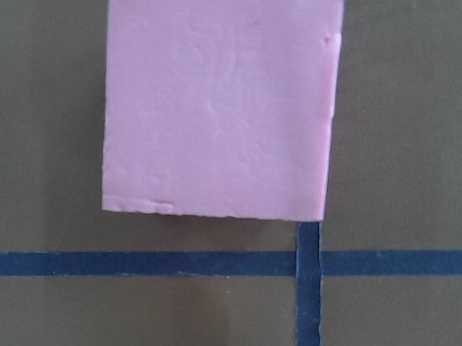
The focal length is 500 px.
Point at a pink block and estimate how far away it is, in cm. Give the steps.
Position in the image: (223, 63)
Edge pixels: (106, 92), (333, 100)
Span in pixels = sqrt((333 - 106)^2 + (100 - 92)^2) = 227 px
Actual span ≈ 5.9 cm
Depth = focal length * actual span / span in pixels = 500 * 5.9 / 227 = 13.0 cm
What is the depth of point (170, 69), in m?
0.132
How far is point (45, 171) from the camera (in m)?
0.196
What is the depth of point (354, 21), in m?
0.183
